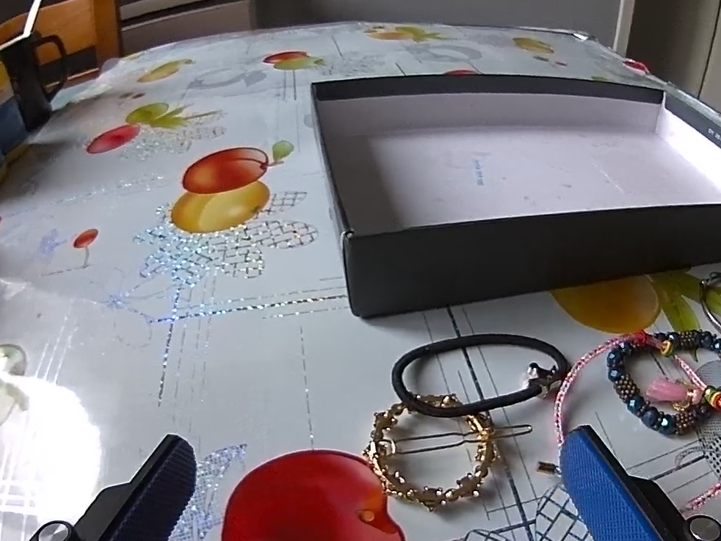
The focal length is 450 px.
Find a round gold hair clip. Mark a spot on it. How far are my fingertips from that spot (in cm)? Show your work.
Where the fingertips would meet: pixel (378, 429), depth ~ 13.1 cm
Round gold hair clip: pixel (379, 449), depth ~ 13.0 cm
Forward = object depth - fingertip depth = 13.0 - 13.1 = -0.1 cm
Right of the fingertips ~ 0.0 cm
Down from the fingertips ~ 0.6 cm
Distance = sqrt(forward**2 + right**2 + down**2) = sqrt((-0.1)**2 + 0.0**2 + 0.6**2) = 0.6 cm
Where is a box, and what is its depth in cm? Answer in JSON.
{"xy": [470, 188], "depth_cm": 23.5}
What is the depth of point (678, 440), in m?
0.13
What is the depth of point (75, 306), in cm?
18.2
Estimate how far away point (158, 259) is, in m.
0.20
